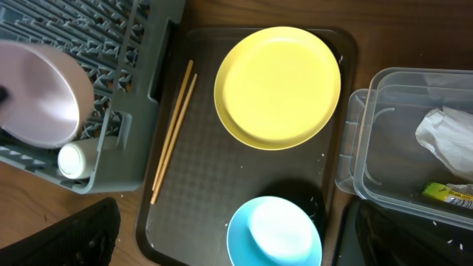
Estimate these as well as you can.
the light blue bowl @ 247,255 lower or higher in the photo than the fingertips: lower
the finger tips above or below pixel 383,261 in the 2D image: above
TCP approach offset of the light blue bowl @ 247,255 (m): 0.163
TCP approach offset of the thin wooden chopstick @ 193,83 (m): 0.344
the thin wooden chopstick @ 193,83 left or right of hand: left
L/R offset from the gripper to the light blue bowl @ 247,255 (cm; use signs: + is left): -1.7
